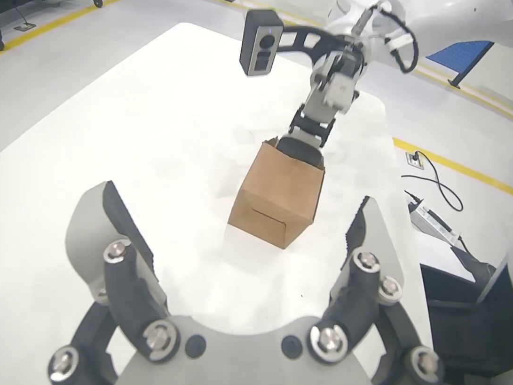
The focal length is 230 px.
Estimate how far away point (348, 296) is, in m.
0.07
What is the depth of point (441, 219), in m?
1.23
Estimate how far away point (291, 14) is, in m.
2.54
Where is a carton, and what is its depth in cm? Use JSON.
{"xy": [279, 200], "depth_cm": 23.1}
